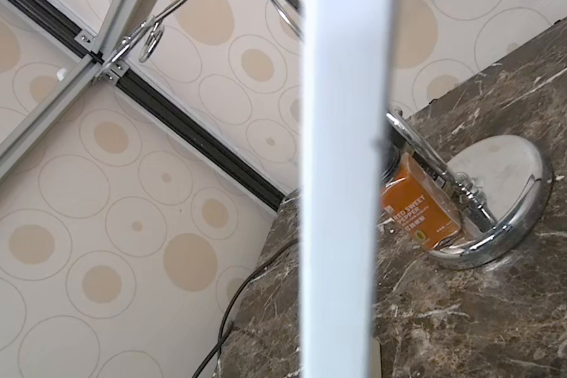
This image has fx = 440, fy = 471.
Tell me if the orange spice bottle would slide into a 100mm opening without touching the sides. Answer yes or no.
Yes.

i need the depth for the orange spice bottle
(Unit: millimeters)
400

